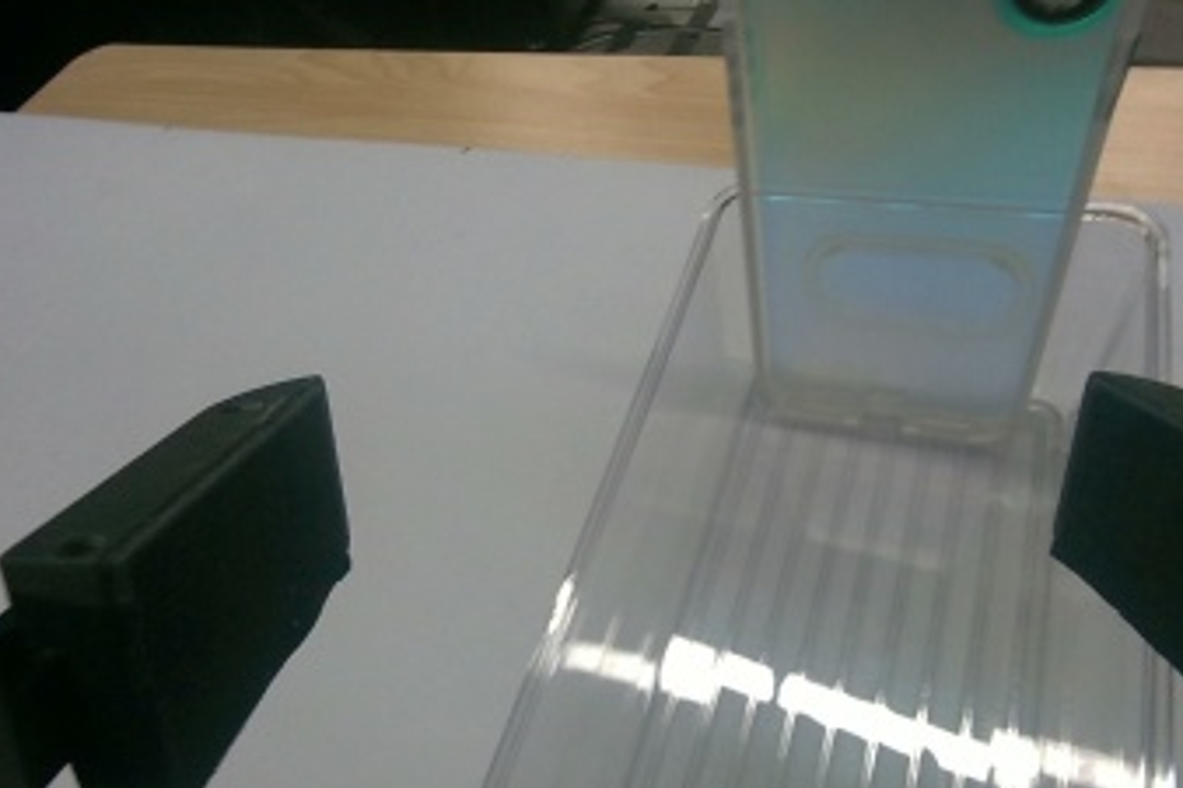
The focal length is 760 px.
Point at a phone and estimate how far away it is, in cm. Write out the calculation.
Location: (911, 211)
Endpoints: (743, 208), (1083, 208)
Span in the image = 1083 - 743 = 340 px
Physical span ≈ 7.5 cm
Depth = focal length * physical span / span in the image = 760 * 7.5 / 340 = 16.8 cm
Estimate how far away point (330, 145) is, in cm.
37.7
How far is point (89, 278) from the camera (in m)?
0.36
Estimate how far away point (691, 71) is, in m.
0.38
